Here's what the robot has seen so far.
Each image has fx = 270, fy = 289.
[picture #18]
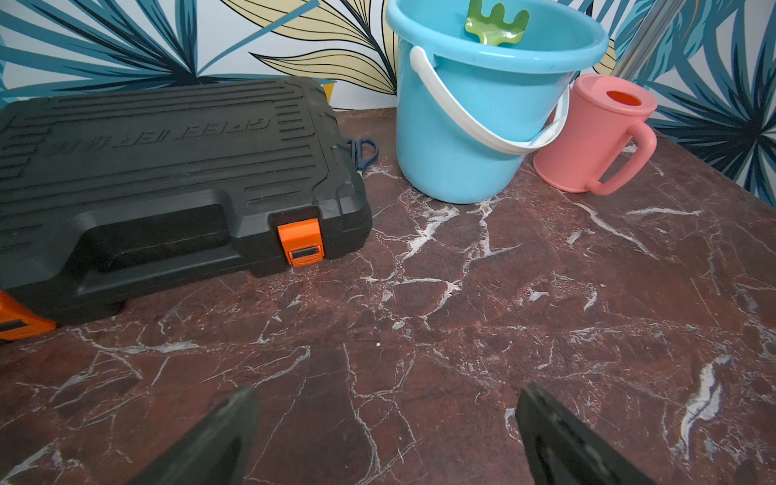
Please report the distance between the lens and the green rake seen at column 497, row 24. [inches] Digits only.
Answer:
13.5
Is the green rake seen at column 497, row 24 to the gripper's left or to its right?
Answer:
right
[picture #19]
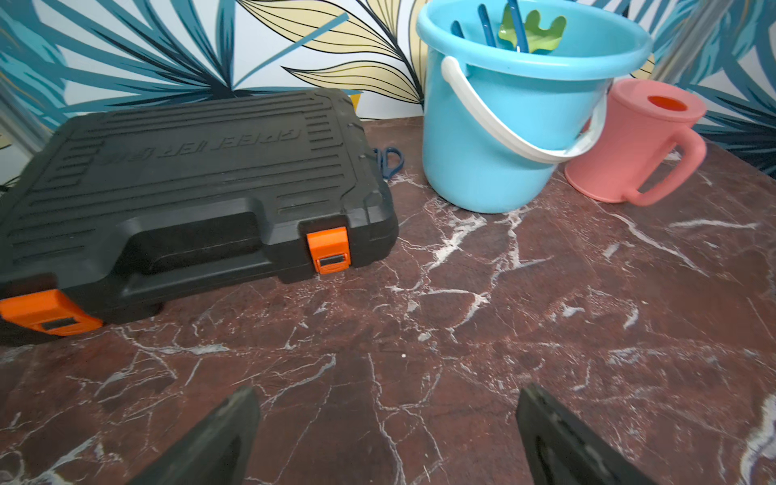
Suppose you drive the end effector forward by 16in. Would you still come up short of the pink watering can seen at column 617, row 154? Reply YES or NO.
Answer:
NO
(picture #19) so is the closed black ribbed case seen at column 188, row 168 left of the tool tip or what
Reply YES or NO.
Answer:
YES
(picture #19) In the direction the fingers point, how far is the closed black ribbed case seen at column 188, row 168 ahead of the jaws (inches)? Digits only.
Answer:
8.8
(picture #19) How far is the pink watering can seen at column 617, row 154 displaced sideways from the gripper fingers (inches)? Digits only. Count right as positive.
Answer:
+11.5
